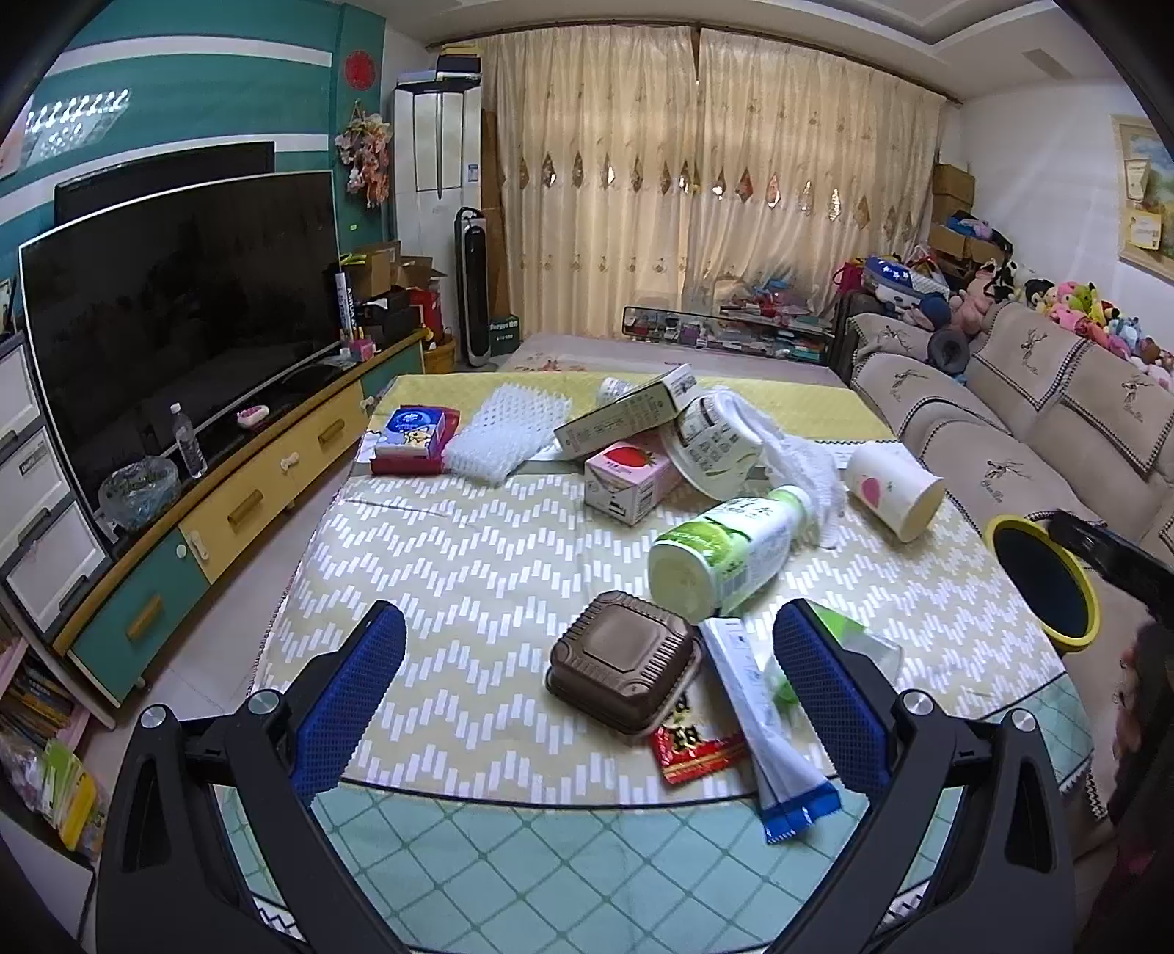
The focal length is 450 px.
**From the cloth-covered table at (456, 557), how far is the red packet at (694, 748)? Answer in a sentence.**
I get 0.211m.

**Say which is more distant from the camera: the tissue pack at (414, 434) or the bowl at (708, 439). Answer in a sentence.**
I'd go with the tissue pack.

**How far apart are the paper cup at (891, 487) and the green-labelled bottle at (723, 553) in real space, point to point? Tell me briefly.**
approx 0.217m

**Jaw opening for the pink strawberry carton at (630, 473)? Tell me briefly.**
0.065m or so.

**What is the true 3D distance from the tissue pack at (414, 434) to the long box at (624, 408)? Tell me briefly.**
About 0.200m apart.

